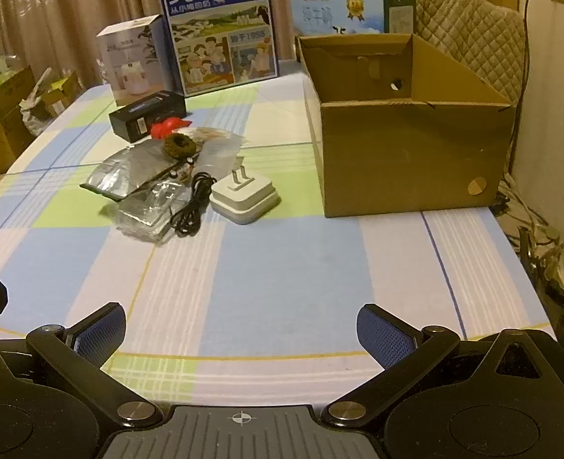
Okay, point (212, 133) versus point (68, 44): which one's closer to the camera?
Point (212, 133) is nearer.
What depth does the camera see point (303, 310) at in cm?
31.1 cm or so.
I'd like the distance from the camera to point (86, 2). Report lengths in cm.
It's about 137.2 cm away.
